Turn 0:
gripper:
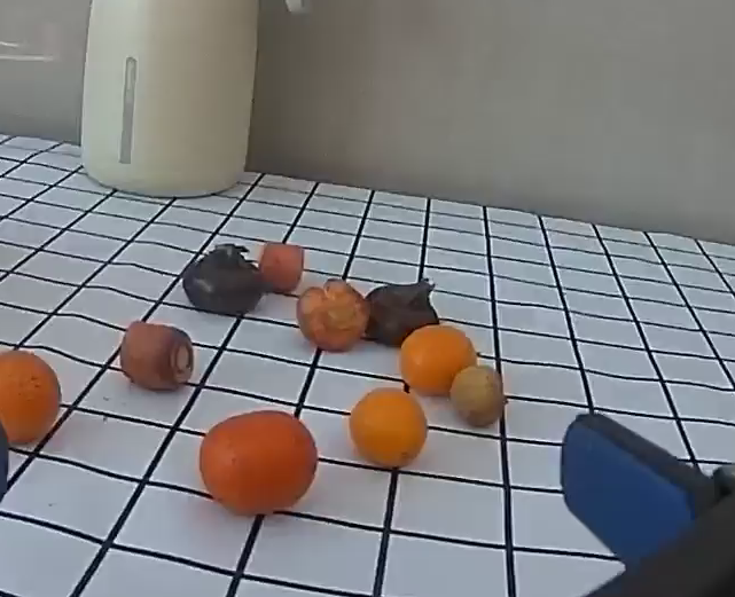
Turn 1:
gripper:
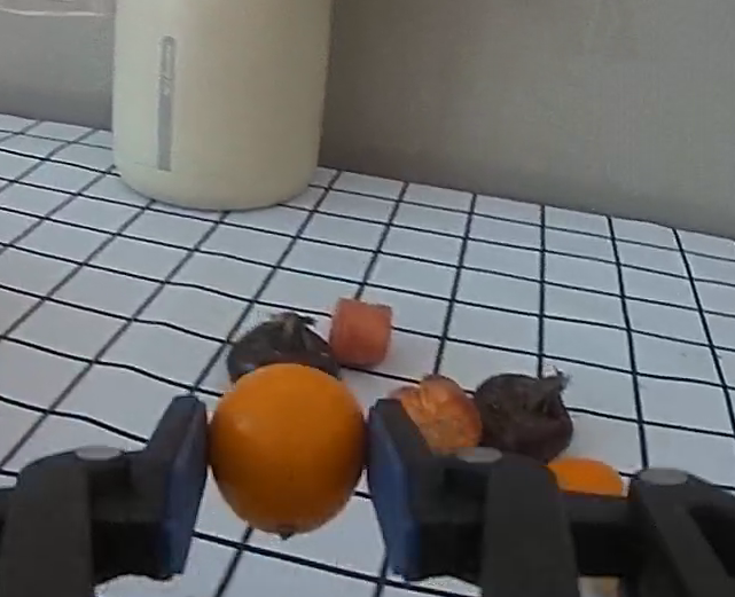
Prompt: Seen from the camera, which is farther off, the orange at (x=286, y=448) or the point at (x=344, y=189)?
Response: The point at (x=344, y=189)

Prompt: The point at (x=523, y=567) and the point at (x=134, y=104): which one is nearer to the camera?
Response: The point at (x=523, y=567)

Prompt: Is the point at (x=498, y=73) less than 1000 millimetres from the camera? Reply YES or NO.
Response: YES

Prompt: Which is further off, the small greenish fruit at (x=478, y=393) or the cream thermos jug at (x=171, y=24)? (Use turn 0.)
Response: The cream thermos jug

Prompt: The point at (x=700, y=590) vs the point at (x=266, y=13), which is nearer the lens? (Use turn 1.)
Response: The point at (x=700, y=590)

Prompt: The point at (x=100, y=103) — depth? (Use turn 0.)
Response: 611 millimetres

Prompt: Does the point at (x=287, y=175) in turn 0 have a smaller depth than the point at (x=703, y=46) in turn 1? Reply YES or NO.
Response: NO

